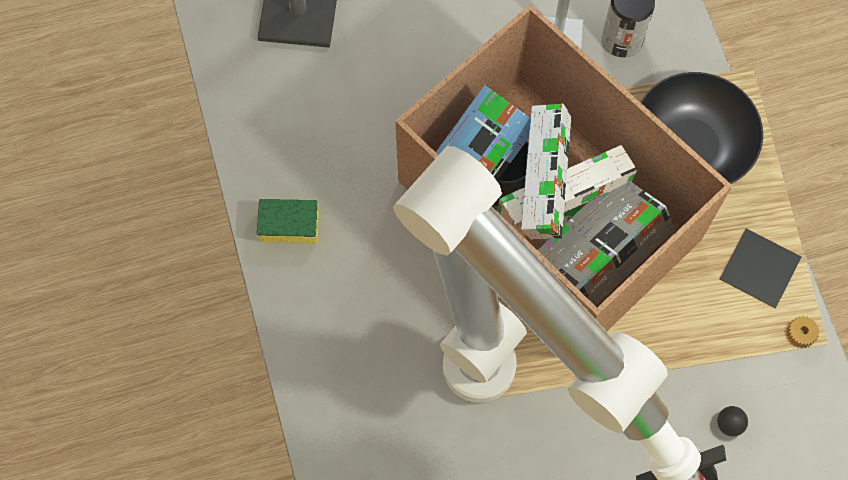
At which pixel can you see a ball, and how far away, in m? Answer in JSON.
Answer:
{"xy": [732, 421], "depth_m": 1.892}

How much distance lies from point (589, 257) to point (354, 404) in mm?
394

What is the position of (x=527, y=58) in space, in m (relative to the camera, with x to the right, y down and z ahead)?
(0.154, -0.271, 2.031)

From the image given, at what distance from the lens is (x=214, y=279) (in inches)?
107.25

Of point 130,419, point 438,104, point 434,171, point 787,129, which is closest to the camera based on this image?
point 434,171

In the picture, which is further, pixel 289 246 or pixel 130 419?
pixel 130 419

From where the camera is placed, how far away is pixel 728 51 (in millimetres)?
2892

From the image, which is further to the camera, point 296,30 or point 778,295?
point 296,30

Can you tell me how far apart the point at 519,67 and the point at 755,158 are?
376 mm

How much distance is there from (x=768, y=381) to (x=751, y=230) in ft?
0.75

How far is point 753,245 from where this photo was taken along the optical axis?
2016mm

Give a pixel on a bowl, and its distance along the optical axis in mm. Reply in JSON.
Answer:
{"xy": [710, 120], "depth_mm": 2082}

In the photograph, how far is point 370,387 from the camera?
6.402 feet

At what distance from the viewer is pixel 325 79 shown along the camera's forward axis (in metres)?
2.11

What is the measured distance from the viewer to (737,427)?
1892mm

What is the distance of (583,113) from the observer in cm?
201.2

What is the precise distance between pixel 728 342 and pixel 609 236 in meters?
0.24

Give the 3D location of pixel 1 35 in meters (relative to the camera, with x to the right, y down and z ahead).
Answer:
(-0.902, -0.437, 2.907)

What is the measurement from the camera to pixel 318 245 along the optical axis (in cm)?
202.3
